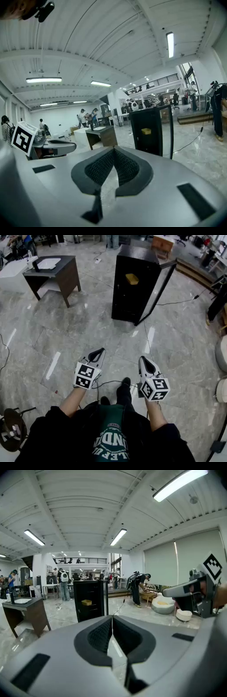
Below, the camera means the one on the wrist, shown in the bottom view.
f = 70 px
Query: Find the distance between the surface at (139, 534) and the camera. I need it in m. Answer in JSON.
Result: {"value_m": 2.35}
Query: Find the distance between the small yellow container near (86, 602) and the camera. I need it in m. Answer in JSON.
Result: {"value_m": 0.98}
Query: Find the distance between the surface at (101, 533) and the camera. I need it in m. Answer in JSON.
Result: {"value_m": 2.34}
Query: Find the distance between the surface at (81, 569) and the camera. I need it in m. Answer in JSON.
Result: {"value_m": 4.27}
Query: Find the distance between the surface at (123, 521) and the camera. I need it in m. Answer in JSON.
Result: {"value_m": 1.68}
